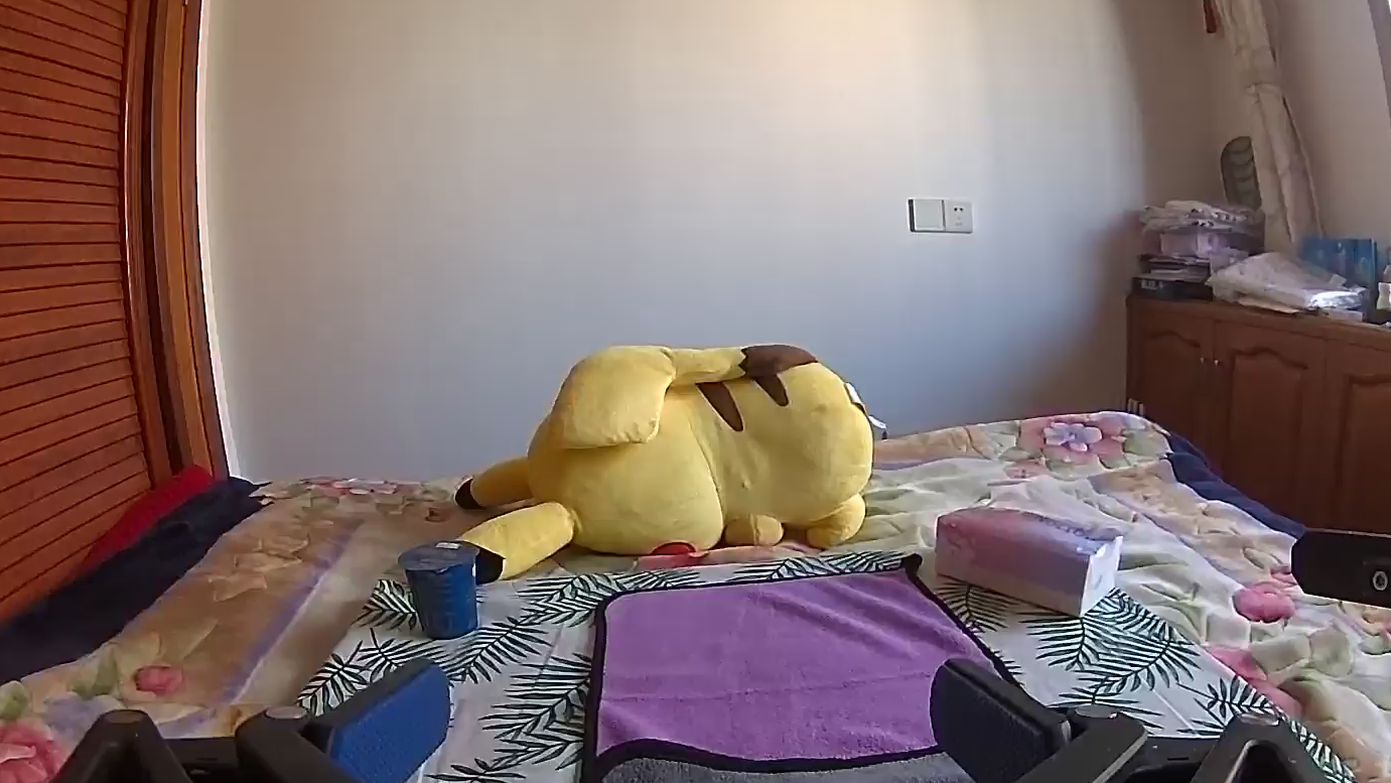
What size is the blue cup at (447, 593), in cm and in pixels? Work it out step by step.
True size: about 8.1 cm
Edge pixels: (436, 543), (457, 637)
Size in pixels = sqrt((457 - 436)^2 + (637 - 543)^2) = 96 px
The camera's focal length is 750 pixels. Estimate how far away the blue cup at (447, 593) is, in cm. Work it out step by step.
Depth = focal length * true size / size in pixels = 750 * 8.1 / 96 = 63.3 cm
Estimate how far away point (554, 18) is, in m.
1.573
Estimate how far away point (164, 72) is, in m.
0.710
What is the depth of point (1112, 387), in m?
1.908
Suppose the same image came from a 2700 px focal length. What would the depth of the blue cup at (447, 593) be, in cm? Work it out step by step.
Depth = focal length * true size / size in pixels = 2700 * 8.1 / 96 = 227.8 cm
